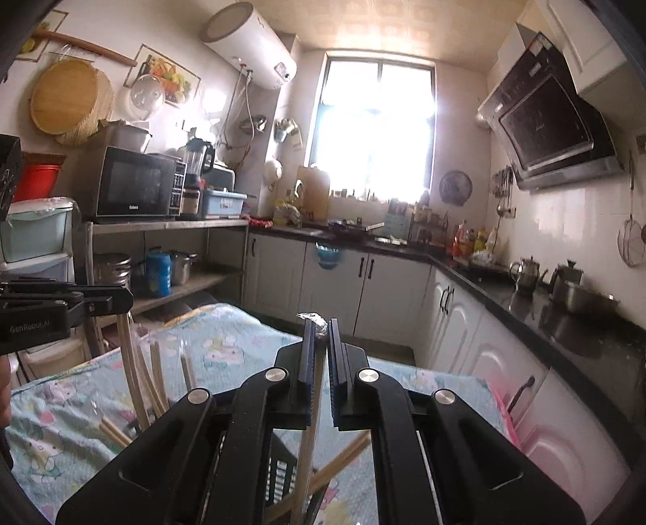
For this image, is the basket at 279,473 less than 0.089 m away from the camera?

no

